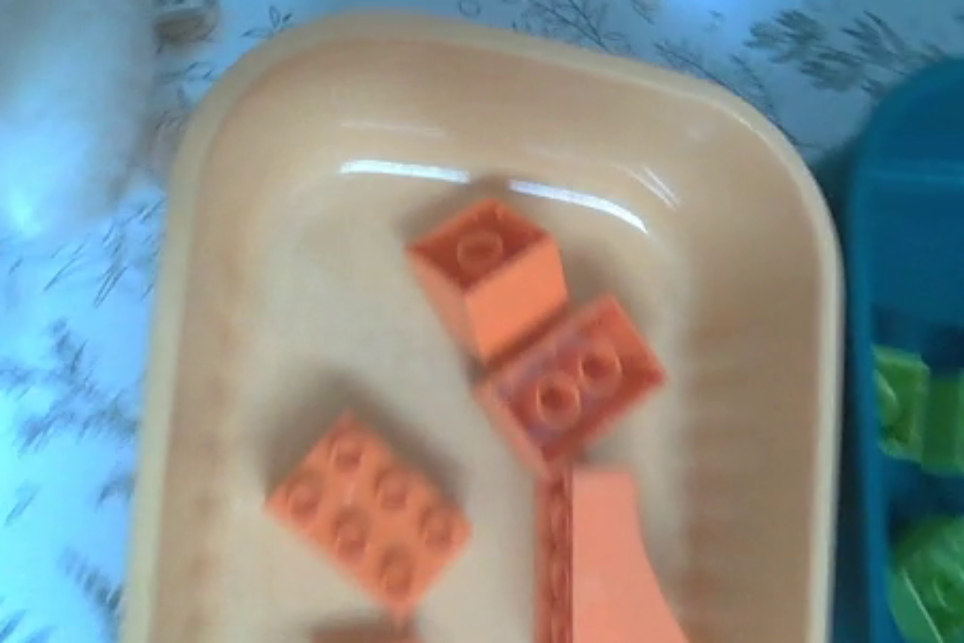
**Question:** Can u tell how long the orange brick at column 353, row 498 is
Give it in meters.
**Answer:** 0.047 metres end to end.

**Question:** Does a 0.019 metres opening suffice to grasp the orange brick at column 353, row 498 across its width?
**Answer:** No.

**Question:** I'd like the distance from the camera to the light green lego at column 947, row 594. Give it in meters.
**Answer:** 0.277 metres from the camera.

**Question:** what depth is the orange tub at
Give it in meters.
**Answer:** It's about 0.221 metres away.

